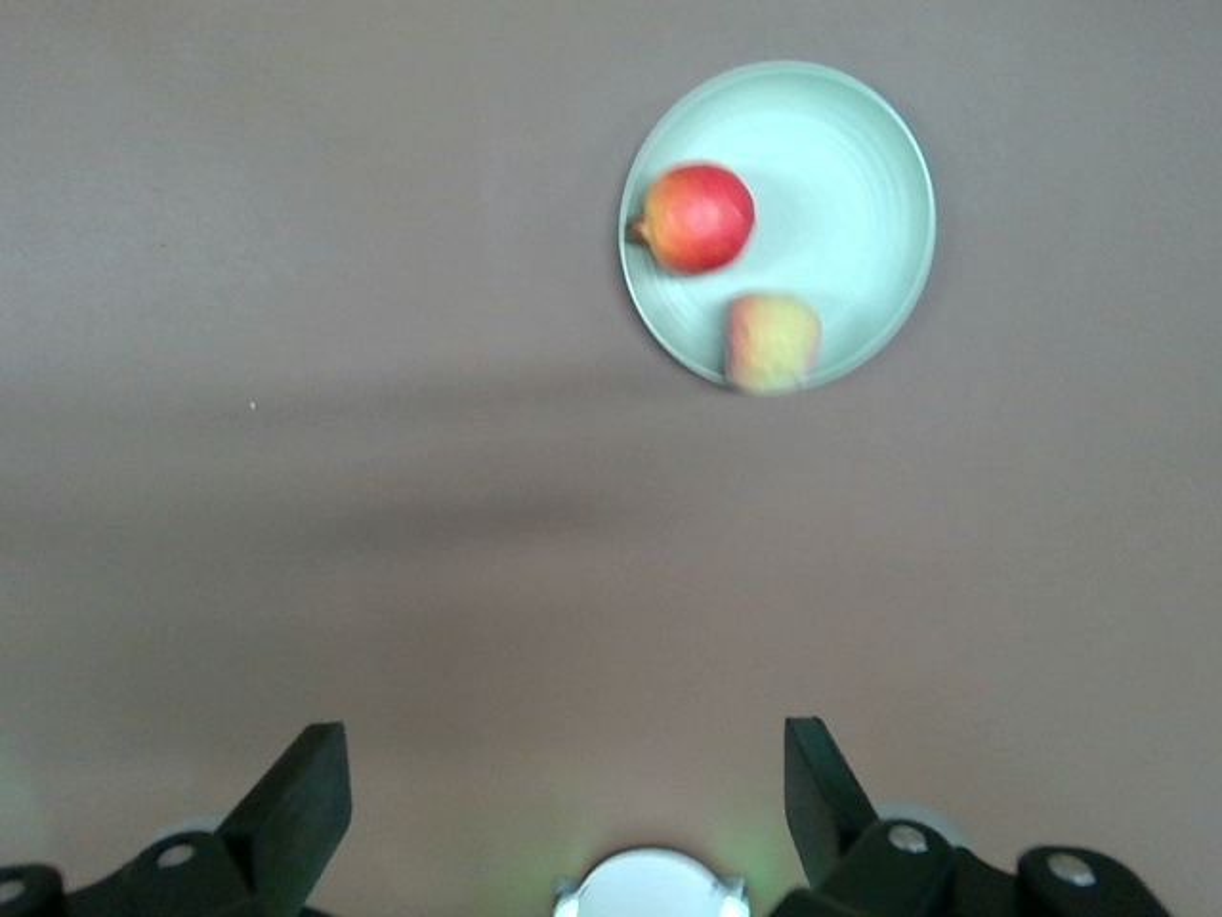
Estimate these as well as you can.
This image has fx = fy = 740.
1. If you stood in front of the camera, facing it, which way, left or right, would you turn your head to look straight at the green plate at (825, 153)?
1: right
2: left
2
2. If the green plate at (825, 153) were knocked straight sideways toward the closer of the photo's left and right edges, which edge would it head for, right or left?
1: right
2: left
1
